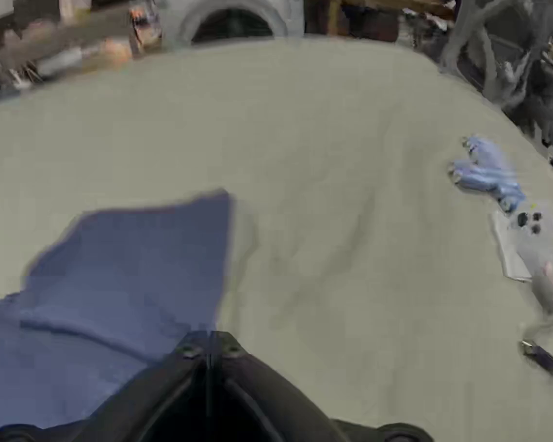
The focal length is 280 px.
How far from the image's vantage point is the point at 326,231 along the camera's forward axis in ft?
0.818

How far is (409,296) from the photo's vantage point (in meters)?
0.207

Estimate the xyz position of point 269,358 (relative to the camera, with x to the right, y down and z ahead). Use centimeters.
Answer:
(-0.1, 9.3, 17.5)

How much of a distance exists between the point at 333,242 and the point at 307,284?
4.8 cm

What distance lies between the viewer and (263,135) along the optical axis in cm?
35.6

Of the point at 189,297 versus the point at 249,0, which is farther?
the point at 249,0

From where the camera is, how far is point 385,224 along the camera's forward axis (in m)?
0.256

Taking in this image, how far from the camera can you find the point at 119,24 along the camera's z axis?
714 mm

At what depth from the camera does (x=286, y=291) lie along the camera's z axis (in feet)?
0.688

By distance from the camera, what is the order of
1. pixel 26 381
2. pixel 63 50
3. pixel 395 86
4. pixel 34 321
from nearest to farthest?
pixel 26 381
pixel 34 321
pixel 395 86
pixel 63 50

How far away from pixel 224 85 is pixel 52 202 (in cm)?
38.6

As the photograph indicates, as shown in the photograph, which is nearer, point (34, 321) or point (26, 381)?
point (26, 381)

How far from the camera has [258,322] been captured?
0.629 feet

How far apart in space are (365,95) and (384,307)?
394 millimetres

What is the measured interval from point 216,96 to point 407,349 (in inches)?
18.58

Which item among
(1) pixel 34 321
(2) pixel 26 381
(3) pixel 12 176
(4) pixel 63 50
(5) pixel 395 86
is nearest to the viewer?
(2) pixel 26 381

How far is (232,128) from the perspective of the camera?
1.218ft

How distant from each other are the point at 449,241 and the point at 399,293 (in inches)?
3.42

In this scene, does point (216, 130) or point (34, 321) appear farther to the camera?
point (216, 130)

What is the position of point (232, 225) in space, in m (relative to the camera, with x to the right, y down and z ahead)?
(-0.040, 0.004, 0.254)

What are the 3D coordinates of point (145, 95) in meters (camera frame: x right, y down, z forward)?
(-0.267, -0.274, 0.502)

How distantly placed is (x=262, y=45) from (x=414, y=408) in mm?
909

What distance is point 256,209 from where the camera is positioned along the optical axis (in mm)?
266
